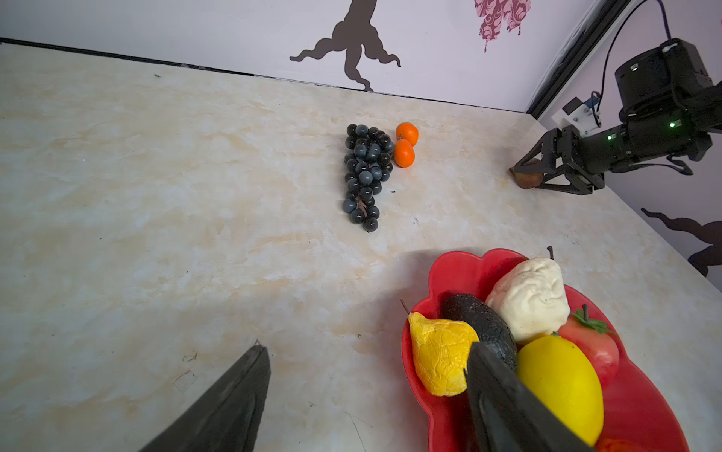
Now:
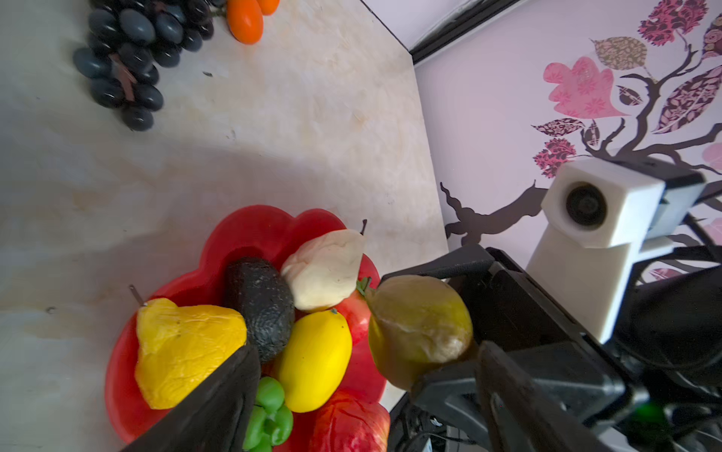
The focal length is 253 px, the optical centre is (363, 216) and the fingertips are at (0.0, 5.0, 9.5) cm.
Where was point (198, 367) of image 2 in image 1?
[455, 350]
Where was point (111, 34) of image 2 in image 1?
[356, 187]
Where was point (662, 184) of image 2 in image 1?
out of view
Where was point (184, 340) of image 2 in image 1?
[440, 333]
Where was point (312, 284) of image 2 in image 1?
[519, 307]
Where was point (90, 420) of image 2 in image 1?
[391, 416]
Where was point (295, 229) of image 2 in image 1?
[485, 267]
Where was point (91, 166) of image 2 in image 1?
[357, 255]
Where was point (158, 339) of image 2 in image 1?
[424, 333]
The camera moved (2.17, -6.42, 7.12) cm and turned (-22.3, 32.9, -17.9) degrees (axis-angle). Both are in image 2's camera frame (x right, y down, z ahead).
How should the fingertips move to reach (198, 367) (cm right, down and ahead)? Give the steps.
Match in image 1: (455, 350)
Lens distortion: small
Without the rotation = (455, 350) rotated by (22.3, -32.9, 17.9) degrees = (278, 237)
Parallax in y = 237 − 367 = -130 px
Pixels from centre = 237 − 216 = 21 px
Depth = (focal length × move down − pixels from centre × move ahead) ÷ parallax = (253 × (-6.42) − 21 × 7.12) ÷ (-130) = (-1624.26 − 149.52) ÷ (-130) = -1773.78 ÷ (-130) = 13.6 cm
Right of the camera ≈ -8.9 cm
Down from the camera ≈ 7.6 cm
From the fingertips = (right, down, depth) − fingertips = (-8.9, 7.6, 13.6) − (0.0, 5.0, 9.5) = (-8.9, 2.6, 4.1) cm
Between the fingers? no
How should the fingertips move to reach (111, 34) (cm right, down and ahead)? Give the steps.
Match in image 1: (356, 187)
Lens distortion: small
Without the rotation = (356, 187) rotated by (22.3, -32.9, 17.9) degrees = (209, 26)
Parallax in x = 209 − 111 = 98 px
Pixels from centre = 209 − 363 = -154 px
Depth = (focal length × move right − pixels from centre × move ahead) ÷ parallax = (253 × 2.17 − (-154) × 7.12) ÷ 98 = (549.01 − (-1096.48)) ÷ 98 = 1645.49 ÷ 98 = 16.8 cm
Right of the camera ≈ -16.9 cm
Down from the camera ≈ -11.4 cm
From the fingertips = (right, down, depth) − fingertips = (-16.9, -11.4, 16.8) − (0.0, 5.0, 9.5) = (-16.9, -16.4, 7.3) cm
Between the fingers? no
